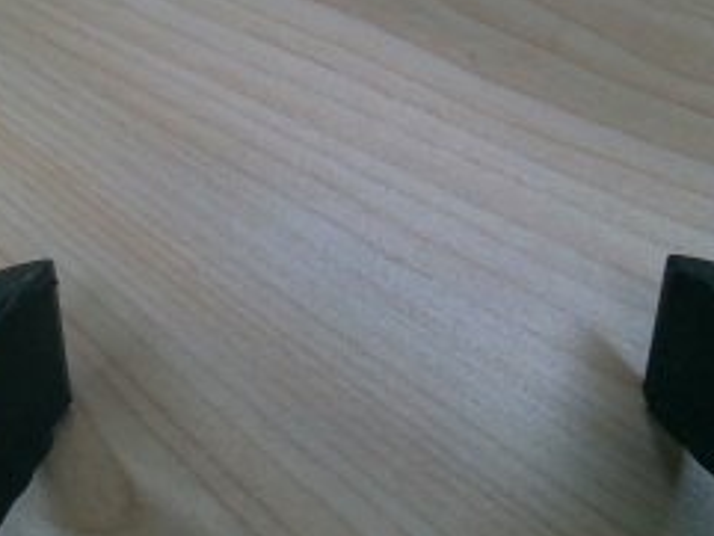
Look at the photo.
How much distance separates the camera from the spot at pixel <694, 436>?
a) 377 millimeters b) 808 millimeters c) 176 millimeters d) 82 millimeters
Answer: d
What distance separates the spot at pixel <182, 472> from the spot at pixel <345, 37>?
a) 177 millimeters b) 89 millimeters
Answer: b
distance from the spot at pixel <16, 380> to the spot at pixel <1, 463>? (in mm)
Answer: 9 millimeters
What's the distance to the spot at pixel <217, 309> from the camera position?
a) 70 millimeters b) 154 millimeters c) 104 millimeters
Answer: c
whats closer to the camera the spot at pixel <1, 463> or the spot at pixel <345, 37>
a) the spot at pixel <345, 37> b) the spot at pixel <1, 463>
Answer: b
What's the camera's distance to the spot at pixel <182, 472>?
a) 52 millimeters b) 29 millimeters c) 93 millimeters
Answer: c
